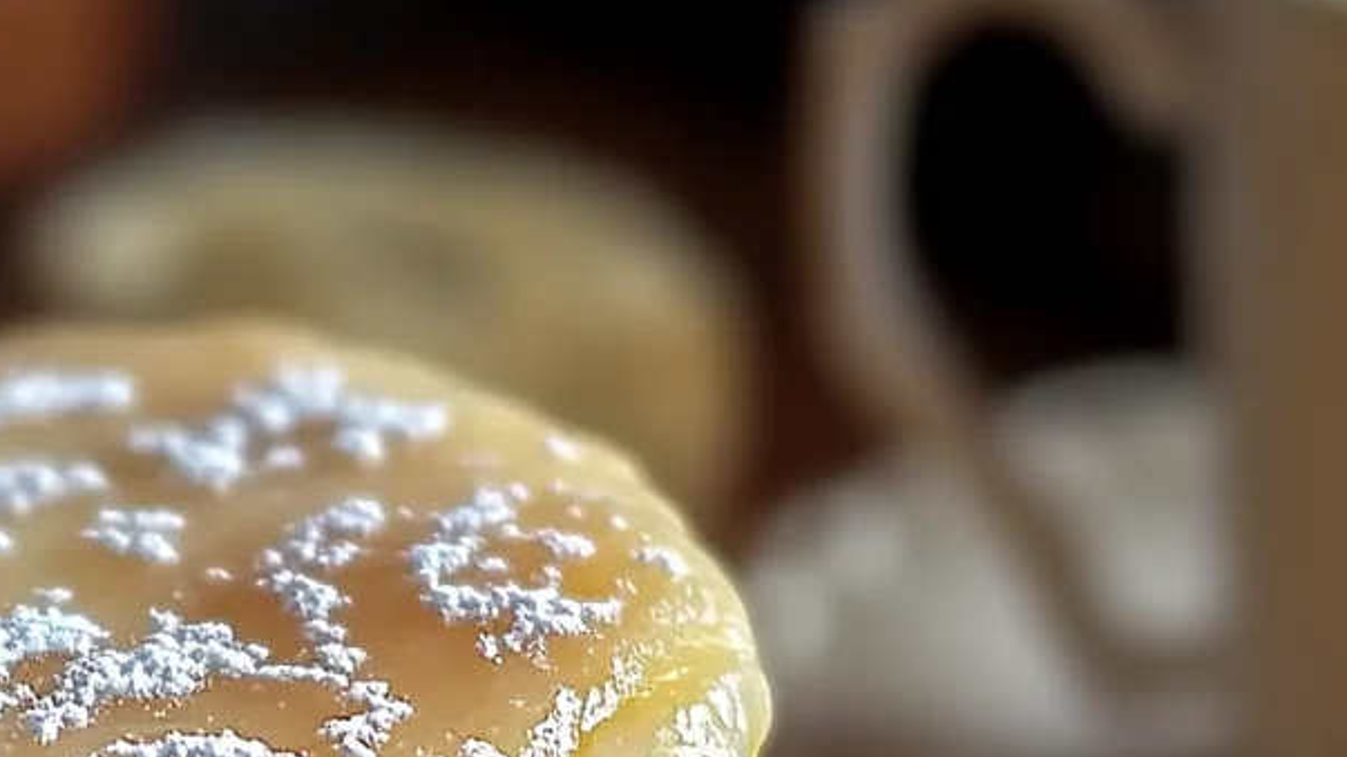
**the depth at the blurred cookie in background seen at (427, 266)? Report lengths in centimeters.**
56

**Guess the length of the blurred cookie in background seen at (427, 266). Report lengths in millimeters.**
79

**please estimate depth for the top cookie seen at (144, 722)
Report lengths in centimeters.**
32

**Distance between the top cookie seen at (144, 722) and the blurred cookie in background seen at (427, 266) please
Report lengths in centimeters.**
25

